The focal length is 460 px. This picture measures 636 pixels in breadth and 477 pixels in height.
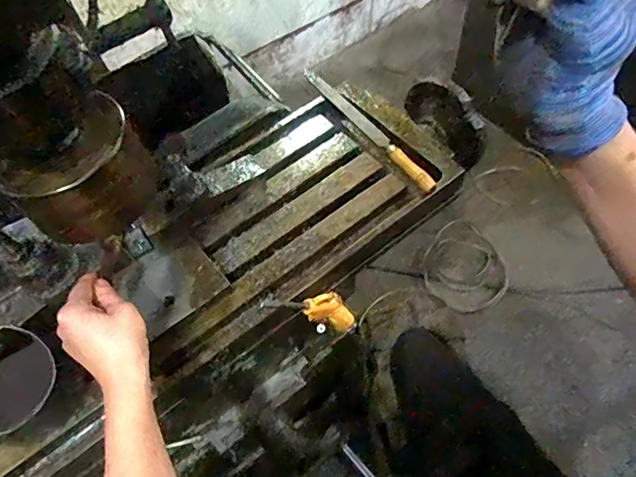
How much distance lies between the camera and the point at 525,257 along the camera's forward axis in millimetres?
1443

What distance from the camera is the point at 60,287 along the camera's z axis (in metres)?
0.48

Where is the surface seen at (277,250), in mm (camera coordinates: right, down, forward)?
(-50, 17, 563)

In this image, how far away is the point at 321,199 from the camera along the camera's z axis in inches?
23.54

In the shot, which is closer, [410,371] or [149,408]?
[149,408]

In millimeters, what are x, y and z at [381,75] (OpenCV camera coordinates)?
(288, -728, 2141)

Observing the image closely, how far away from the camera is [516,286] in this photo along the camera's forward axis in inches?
57.67

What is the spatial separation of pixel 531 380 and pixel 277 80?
1569 mm

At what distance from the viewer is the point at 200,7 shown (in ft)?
5.58

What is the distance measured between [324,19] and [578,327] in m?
1.56

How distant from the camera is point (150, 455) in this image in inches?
13.55

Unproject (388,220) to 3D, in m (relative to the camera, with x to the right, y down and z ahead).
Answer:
(0.088, -0.021, 0.575)

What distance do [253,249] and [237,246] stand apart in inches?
0.80

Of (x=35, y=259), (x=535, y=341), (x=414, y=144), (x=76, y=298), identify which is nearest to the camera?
(x=76, y=298)

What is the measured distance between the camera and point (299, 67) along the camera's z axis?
6.867ft

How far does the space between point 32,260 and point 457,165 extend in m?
0.51

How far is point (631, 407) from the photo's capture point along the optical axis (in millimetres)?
1242

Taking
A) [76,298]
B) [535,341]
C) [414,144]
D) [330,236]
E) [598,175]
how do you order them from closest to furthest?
[598,175] → [76,298] → [330,236] → [414,144] → [535,341]

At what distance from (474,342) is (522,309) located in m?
0.20

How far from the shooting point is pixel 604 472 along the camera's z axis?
116.9cm

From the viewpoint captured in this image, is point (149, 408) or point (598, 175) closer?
point (598, 175)

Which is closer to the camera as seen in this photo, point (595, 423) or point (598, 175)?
point (598, 175)

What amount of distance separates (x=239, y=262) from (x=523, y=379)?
1190 mm
